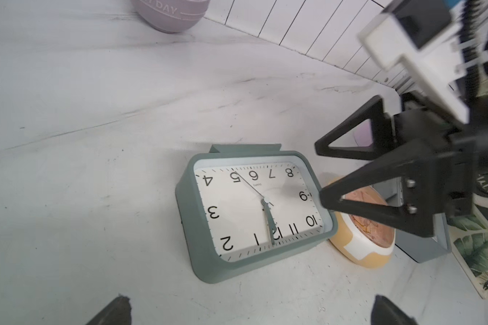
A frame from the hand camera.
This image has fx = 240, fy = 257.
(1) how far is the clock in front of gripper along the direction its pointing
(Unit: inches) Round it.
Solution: 5 inches
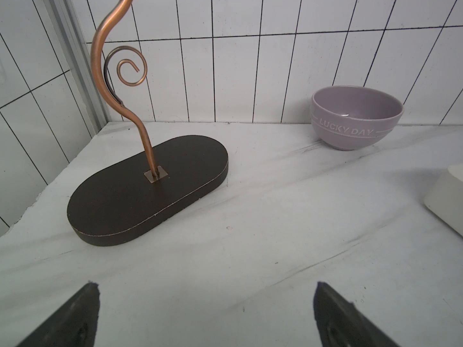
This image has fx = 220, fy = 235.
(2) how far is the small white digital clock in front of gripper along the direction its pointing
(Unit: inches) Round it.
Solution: 4 inches
